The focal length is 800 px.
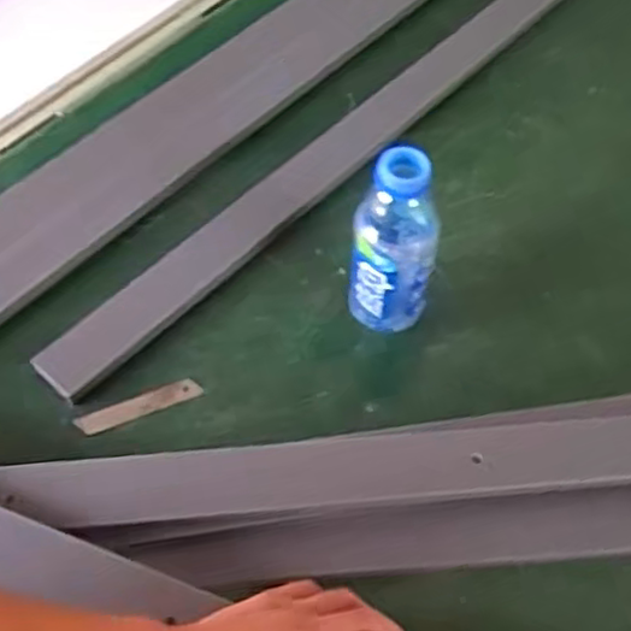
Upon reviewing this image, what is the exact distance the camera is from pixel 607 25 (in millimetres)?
983

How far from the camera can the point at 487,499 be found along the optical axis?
62.9cm

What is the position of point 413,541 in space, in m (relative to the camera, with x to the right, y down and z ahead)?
(0.077, 0.175, 0.635)

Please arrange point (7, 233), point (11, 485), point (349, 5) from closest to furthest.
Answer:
point (11, 485) < point (7, 233) < point (349, 5)

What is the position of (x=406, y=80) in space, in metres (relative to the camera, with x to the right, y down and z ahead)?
(0.104, -0.271, 0.894)

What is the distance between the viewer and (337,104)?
90.5 cm

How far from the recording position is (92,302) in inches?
29.80

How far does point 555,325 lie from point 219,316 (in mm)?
321

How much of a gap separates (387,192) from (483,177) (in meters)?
0.292

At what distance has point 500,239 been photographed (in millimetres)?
808

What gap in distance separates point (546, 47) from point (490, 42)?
0.077m

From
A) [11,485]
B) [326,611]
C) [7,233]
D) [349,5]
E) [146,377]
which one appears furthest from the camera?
[349,5]

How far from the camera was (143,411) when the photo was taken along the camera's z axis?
0.718 m

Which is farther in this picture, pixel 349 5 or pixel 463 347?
pixel 349 5

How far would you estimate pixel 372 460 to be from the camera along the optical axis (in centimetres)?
62.3

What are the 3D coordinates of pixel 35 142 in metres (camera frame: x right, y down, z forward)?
(-0.293, -0.183, 0.858)

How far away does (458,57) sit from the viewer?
2.988 ft

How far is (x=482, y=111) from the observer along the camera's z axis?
89.2 cm

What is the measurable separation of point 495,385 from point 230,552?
26.7 cm

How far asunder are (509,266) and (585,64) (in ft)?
1.110

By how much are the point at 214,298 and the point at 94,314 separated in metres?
0.108

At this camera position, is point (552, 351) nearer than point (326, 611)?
No

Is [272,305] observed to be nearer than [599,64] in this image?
Yes
